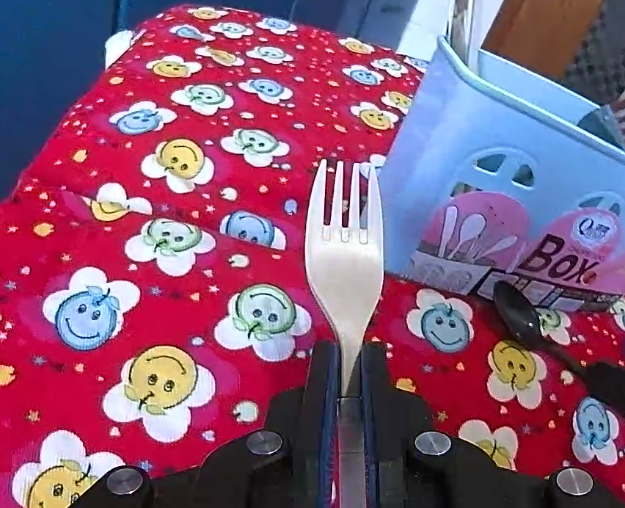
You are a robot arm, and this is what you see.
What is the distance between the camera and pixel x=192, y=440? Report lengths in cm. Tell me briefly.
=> Roughly 14.6 cm from the viewpoint.
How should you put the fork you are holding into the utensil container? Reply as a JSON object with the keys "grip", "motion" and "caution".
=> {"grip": "keep the jaws closed on the handle", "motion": "lift it above the rim, lower it into the open top, then release", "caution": "keep the tines from catching on the rim or the cloth"}
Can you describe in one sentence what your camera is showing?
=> My black gripper is holding a pale metallic fork over a red cloth covered in smiling flowers, with a light blue utensil box and a dark spoon on the right.
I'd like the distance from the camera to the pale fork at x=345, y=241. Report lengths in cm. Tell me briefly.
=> Depth: 14.4 cm.
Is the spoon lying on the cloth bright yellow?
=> No, it's dark, nearly black.
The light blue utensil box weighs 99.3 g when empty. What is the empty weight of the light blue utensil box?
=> 99.3 g
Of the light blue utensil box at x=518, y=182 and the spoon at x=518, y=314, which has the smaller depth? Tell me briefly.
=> Pretty sure it's the light blue utensil box.
